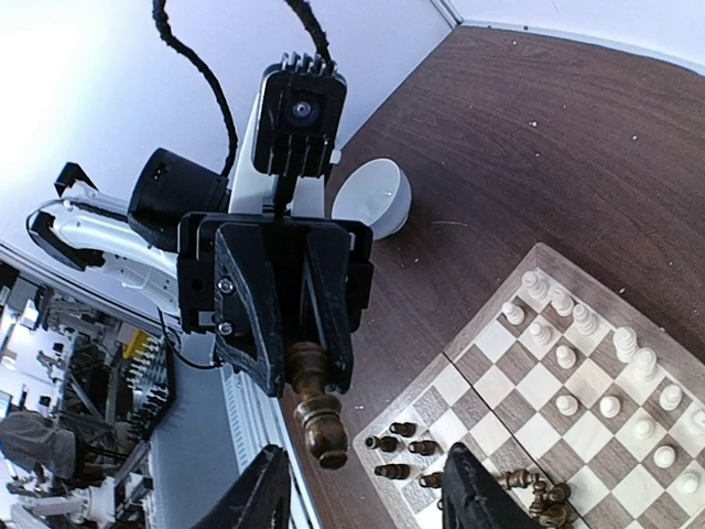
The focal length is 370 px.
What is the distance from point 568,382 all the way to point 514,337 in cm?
6.7

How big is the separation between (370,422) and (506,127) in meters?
0.413

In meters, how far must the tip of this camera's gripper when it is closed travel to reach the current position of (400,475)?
0.260

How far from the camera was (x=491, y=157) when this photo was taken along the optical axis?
45.3 centimetres

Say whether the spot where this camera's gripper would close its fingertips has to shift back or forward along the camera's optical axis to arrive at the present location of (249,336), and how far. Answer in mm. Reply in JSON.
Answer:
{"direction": "forward", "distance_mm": 71}

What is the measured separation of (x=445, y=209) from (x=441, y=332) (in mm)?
162

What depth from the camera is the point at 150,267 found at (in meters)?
0.489

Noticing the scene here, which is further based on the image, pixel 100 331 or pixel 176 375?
pixel 100 331

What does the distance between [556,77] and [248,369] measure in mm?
523

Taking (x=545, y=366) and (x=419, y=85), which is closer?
(x=545, y=366)

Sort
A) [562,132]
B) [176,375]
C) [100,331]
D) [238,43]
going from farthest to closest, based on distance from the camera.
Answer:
[100,331]
[176,375]
[238,43]
[562,132]

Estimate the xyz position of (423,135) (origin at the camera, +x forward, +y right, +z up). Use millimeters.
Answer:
(573, 105, 203)

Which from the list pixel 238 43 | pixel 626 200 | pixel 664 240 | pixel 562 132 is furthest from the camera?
pixel 238 43

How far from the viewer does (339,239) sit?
6.69 inches

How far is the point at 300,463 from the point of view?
0.441 meters

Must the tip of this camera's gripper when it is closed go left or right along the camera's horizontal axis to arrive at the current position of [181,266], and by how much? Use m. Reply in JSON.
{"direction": "left", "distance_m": 0.088}

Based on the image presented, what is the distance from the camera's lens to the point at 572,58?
16.48 inches

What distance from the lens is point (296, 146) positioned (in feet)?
0.520

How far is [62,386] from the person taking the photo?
2.649m

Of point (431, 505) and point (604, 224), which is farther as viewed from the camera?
point (604, 224)

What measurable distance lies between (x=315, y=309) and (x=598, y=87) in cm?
46.3

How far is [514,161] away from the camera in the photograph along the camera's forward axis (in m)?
0.423

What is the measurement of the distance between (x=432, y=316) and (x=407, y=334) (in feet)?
0.122

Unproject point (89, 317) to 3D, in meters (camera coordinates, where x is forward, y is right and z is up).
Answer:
(1.204, -1.058, -0.223)

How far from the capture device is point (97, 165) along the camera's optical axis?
603mm

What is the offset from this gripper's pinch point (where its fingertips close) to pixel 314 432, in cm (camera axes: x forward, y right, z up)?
(0.4, -1.4, 0.7)

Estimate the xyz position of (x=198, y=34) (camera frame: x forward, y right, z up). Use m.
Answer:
(0.553, -0.290, 0.412)
